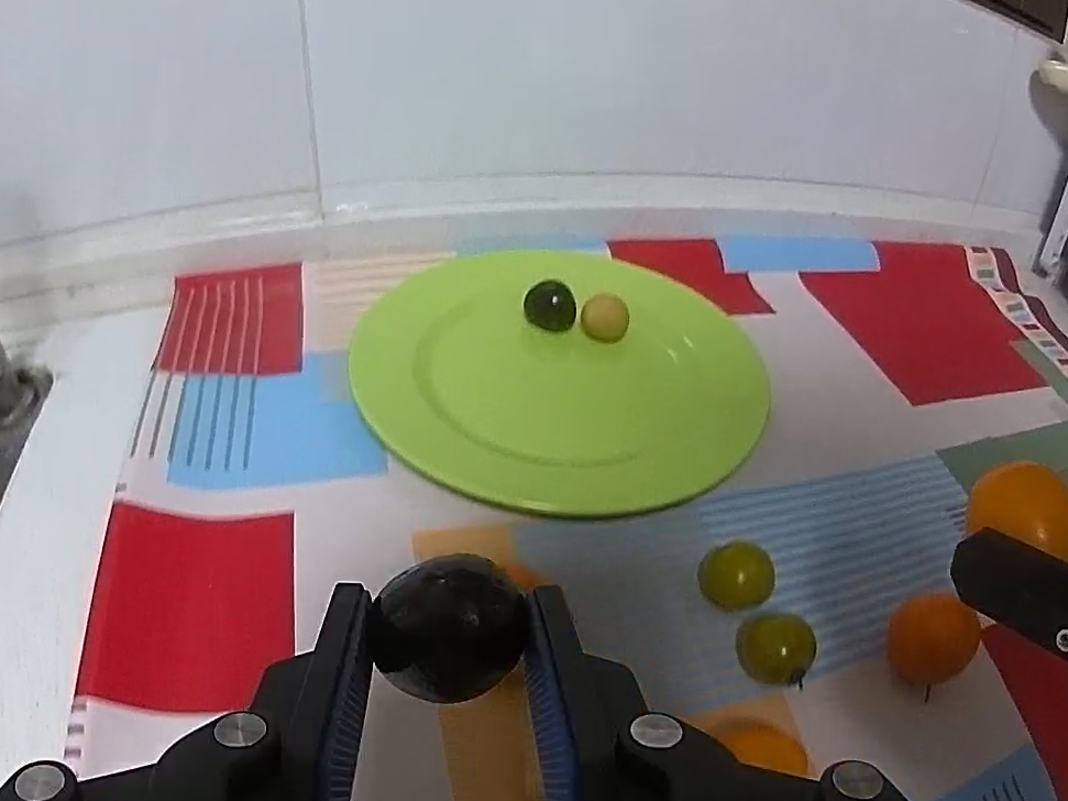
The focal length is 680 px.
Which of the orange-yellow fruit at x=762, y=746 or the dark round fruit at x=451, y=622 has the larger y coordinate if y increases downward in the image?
The orange-yellow fruit
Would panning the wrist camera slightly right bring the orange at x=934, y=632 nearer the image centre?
Yes
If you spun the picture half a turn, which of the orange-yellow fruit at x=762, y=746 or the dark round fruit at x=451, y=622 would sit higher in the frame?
The orange-yellow fruit
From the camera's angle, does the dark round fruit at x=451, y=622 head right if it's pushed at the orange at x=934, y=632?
Yes
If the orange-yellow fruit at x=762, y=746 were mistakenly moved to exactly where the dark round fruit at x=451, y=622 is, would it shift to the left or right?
Left
